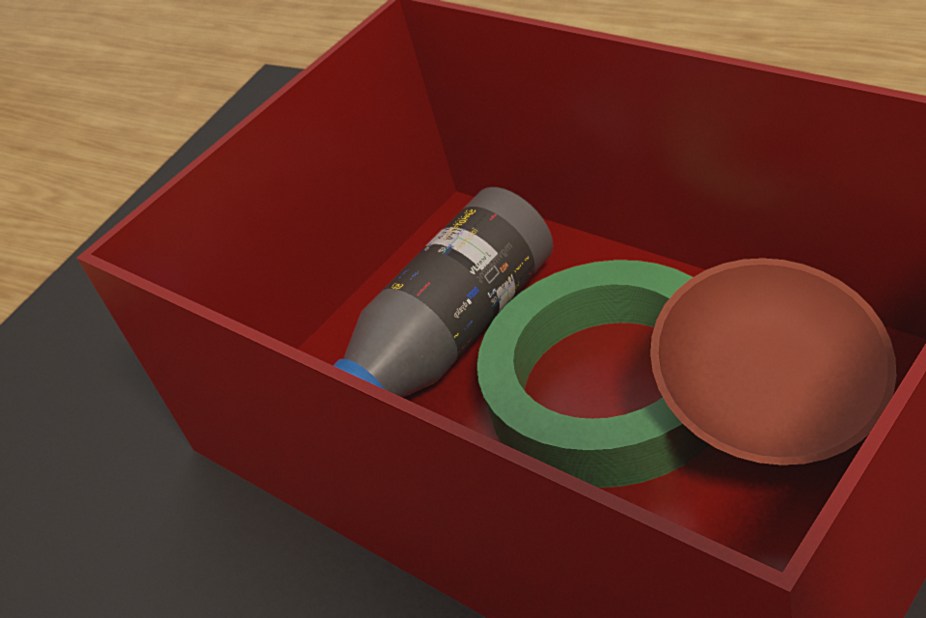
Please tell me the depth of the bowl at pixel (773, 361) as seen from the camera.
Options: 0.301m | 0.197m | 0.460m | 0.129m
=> 0.460m
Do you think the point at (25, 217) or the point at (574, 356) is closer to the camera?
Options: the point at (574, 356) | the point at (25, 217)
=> the point at (574, 356)
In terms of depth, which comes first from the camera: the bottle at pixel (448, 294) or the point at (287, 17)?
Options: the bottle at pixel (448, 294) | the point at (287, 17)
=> the bottle at pixel (448, 294)
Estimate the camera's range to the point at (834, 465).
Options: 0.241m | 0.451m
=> 0.451m
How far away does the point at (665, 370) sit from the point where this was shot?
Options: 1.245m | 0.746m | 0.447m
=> 0.447m
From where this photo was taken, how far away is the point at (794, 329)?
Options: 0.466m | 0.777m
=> 0.466m
